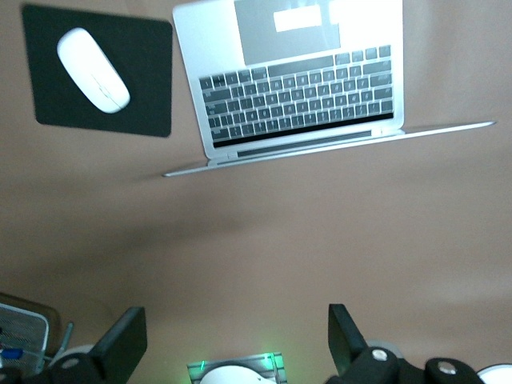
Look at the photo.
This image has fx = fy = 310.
**Need to know: does aligning with the white mouse seen at x=84, y=60 require a leftward move of the jaws? Answer yes or no.**
Yes.

**hmm, the laptop... left of my hand or right?**
Right, no doubt.

**I'm the arm. In my wrist camera, how far is the laptop above or below where I'm pointing?**
Nudge it 20.7 centimeters up.

**How far should I advance the hand so its fingertips are level with the white mouse seen at x=84, y=60?**
27.8 centimeters forward.

